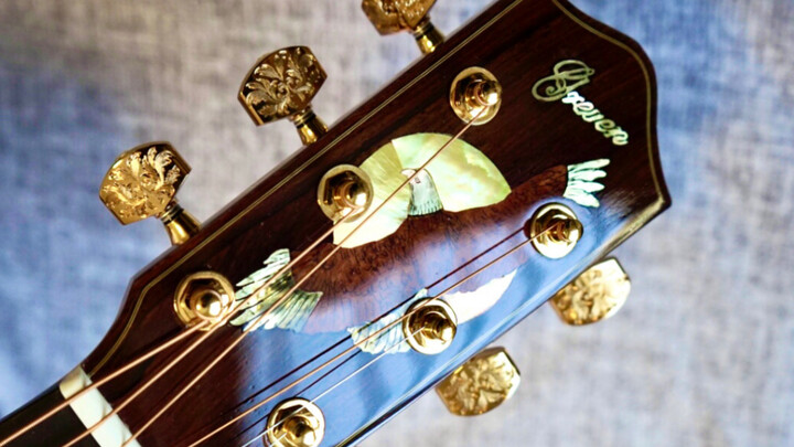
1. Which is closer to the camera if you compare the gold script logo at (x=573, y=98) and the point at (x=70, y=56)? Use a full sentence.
When the gold script logo at (x=573, y=98) and the point at (x=70, y=56) are compared by distance to the camera, the closer is the gold script logo at (x=573, y=98).
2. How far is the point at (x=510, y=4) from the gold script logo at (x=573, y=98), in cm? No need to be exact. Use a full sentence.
Going straight from the point at (x=510, y=4) to the gold script logo at (x=573, y=98) covers 3 centimetres.
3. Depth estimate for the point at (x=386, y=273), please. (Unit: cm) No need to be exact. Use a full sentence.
From where the picture was taken, the point at (x=386, y=273) is about 30 centimetres away.
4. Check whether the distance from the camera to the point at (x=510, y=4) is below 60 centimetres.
Yes.
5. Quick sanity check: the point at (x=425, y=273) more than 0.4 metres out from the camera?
No.
